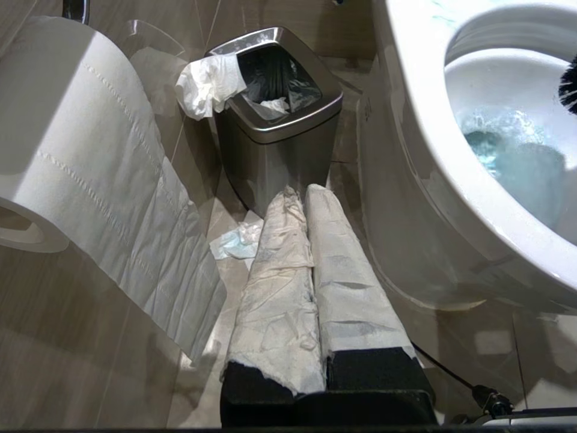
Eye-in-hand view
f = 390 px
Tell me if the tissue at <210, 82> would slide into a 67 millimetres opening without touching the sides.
no
